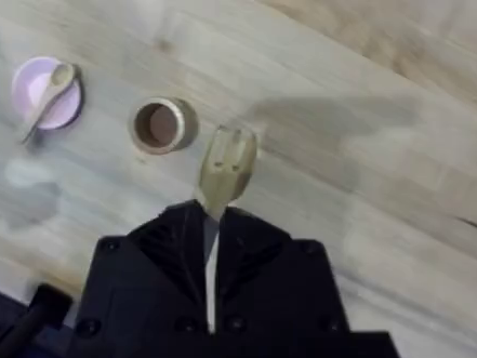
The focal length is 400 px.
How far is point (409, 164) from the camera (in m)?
0.43
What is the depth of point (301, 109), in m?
0.43
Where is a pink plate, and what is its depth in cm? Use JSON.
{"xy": [30, 80], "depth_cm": 44.8}
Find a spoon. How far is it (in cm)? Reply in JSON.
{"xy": [62, 79], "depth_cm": 43.6}
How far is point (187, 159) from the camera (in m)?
0.45
